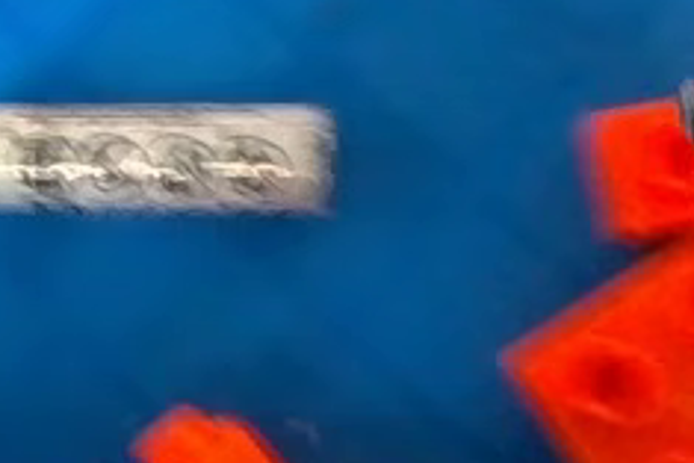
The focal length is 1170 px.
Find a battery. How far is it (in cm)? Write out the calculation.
Pixel: (143, 163)
Edges: (143, 104), (143, 213)
Size in the image = 213 - 104 = 109 px
Actual size ≈ 1.4 cm
Depth = focal length * actual size / size in the image = 1170 * 1.4 / 109 = 15.0 cm
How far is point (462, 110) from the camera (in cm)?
15.2
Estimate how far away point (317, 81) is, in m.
0.156
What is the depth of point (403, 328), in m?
0.146
